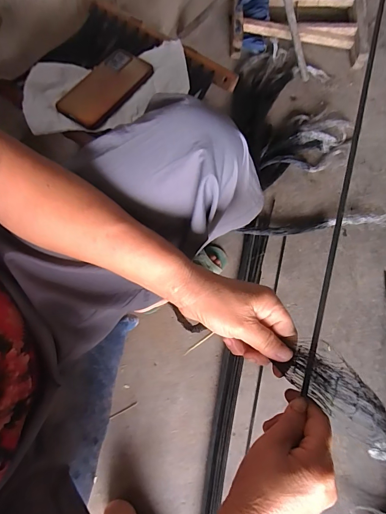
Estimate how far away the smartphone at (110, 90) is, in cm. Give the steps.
Opposite edges: (72, 121), (137, 57)
Actual size across the view ≈ 14.8 cm
Apparent size = sqrt((137 - 72)^2 + (121 - 57)^2) = 91 px
Focal length ≈ 330 px
Depth = focal length * actual size / apparent size = 330 * 14.8 / 91 = 53.7 cm
